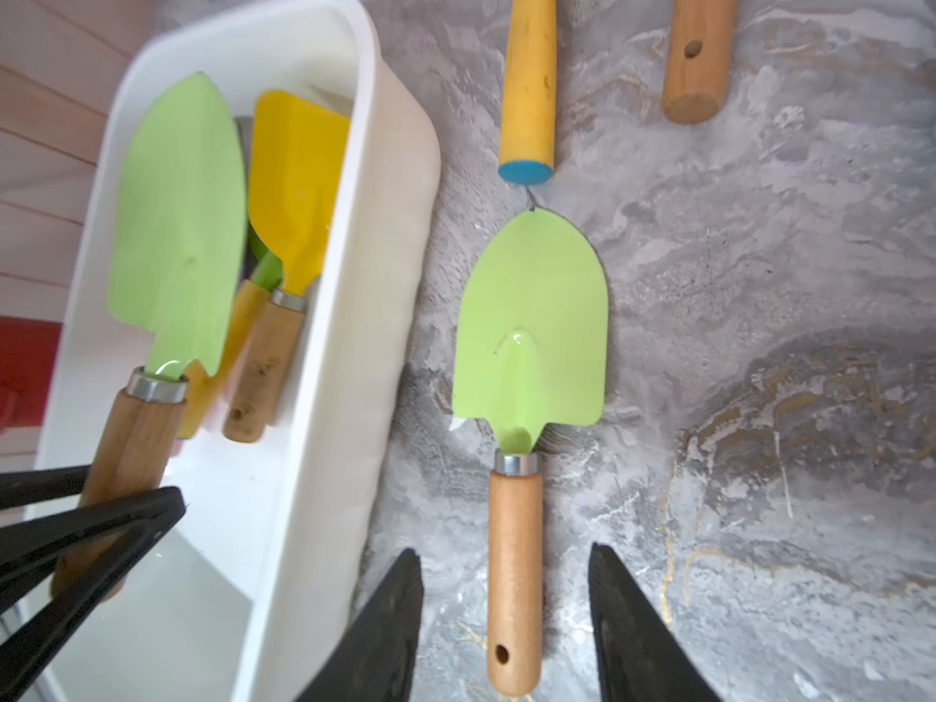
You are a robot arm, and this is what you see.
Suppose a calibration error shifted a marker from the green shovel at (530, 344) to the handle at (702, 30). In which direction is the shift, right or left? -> right
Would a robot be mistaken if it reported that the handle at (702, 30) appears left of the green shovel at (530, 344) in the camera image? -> yes
